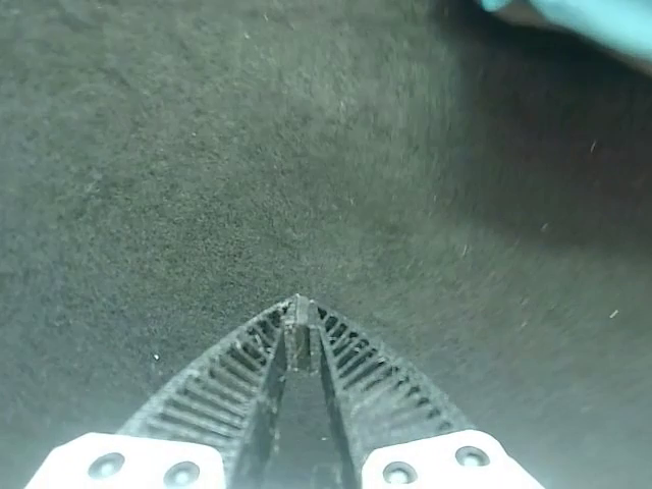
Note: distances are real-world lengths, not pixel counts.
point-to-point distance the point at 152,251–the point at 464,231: 4.6 inches
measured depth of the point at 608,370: 6.4 inches
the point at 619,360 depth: 6.4 inches
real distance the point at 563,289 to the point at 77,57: 8.2 inches
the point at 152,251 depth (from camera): 6.8 inches
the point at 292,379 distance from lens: 6.5 inches
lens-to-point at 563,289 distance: 6.6 inches
